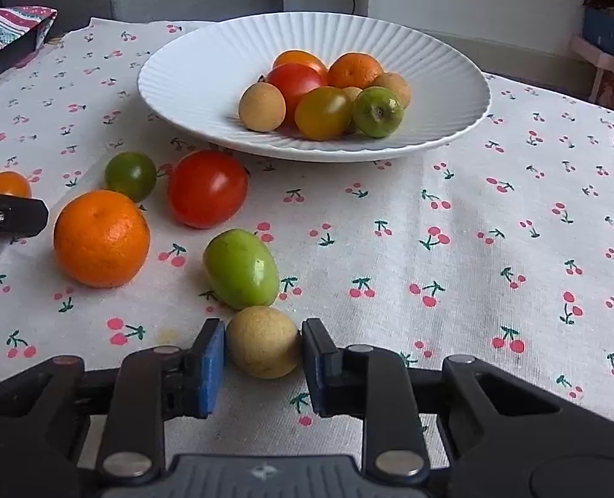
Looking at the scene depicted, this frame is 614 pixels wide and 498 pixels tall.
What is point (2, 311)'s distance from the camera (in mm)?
170

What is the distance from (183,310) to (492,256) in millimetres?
143

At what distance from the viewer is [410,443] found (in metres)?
0.065

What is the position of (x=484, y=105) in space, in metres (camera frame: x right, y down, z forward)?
(0.097, -0.075, 0.226)

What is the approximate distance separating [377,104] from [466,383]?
0.546 ft

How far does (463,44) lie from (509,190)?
1.142 m

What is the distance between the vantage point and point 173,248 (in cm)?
20.5

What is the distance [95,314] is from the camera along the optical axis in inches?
6.88

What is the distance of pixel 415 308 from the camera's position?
189 mm

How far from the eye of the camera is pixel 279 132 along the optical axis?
0.246m

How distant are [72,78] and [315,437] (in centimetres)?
35.3

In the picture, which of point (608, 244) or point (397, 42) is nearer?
point (608, 244)

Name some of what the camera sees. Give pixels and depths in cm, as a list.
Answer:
- tan longan (265, 341): 14.2 cm
- mandarin (102, 239): 16.6 cm
- white ribbed plate (204, 62): 28.7 cm
- green jujube (242, 268): 17.0 cm
- red tomato (208, 187): 20.1 cm
- dark green tomato (131, 175): 21.6 cm

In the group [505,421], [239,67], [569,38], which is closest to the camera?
[505,421]

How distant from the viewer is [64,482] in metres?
0.048

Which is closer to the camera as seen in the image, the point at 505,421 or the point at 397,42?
the point at 505,421

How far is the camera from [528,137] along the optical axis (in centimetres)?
29.3

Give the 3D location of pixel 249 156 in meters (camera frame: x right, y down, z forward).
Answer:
(-0.032, -0.053, 0.258)
